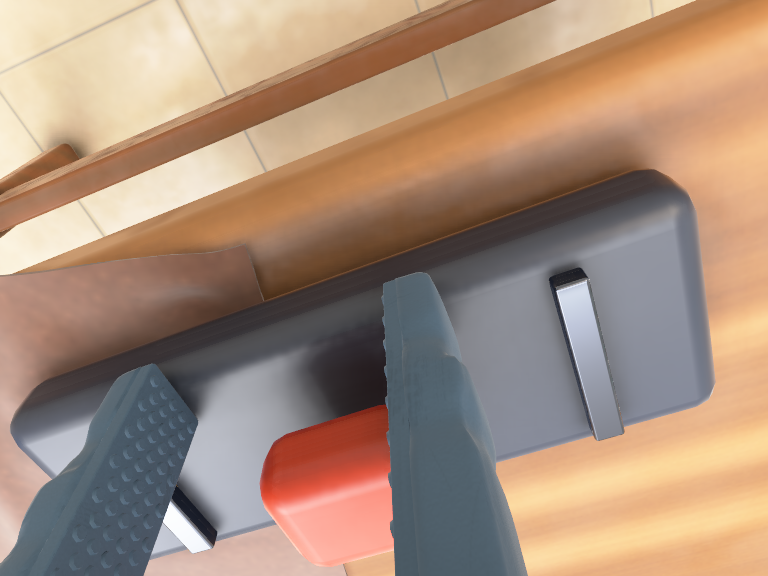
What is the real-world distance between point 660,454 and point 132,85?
846mm

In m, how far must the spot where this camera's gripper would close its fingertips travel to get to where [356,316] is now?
0.010

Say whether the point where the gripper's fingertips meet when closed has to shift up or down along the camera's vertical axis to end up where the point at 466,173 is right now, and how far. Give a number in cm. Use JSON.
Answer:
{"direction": "up", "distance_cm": 3.7}

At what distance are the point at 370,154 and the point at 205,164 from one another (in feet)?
2.614

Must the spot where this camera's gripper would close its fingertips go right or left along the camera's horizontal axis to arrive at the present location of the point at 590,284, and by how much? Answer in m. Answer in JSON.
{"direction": "right", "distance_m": 0.046}

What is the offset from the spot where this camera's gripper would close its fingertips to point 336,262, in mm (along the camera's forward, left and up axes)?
(20, 16, 15)

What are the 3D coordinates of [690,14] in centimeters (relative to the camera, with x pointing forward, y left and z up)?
(13.8, -7.4, 6.6)

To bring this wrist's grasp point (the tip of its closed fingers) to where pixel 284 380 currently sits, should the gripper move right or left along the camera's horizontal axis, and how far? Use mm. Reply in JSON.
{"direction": "left", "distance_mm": 28}

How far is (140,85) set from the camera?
0.817 m

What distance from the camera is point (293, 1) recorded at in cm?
76.6

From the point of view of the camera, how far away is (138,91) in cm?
82.1

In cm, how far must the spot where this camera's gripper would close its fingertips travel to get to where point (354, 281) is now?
1.6

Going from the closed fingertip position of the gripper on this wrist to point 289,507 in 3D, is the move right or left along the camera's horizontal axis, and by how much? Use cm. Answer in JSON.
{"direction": "left", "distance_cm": 2.3}

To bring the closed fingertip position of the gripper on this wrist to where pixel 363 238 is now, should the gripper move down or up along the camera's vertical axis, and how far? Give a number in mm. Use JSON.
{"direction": "up", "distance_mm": 21}

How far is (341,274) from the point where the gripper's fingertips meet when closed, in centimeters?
2.4

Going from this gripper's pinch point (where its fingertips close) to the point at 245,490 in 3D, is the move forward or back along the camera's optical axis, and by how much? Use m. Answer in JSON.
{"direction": "forward", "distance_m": 0.030}

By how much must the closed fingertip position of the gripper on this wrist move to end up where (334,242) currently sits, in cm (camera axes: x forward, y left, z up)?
(1.7, 1.6, 2.0)

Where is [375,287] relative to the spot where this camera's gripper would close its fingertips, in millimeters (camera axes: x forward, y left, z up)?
(3, 5, 8)

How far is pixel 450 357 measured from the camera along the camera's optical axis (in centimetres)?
9.9

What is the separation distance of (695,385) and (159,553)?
169 millimetres
